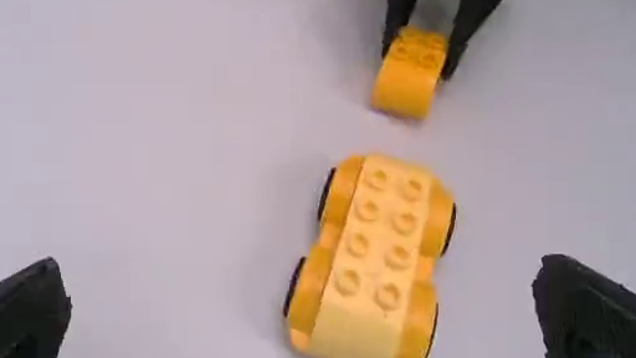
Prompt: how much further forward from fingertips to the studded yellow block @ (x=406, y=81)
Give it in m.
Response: 0.179 metres

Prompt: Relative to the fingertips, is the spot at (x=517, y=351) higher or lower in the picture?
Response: lower

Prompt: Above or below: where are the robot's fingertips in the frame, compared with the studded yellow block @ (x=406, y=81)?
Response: below

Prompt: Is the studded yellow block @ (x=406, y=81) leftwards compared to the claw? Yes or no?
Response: no

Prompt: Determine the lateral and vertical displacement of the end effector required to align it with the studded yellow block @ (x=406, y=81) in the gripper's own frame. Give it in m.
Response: right 0.059 metres, down 0.033 metres

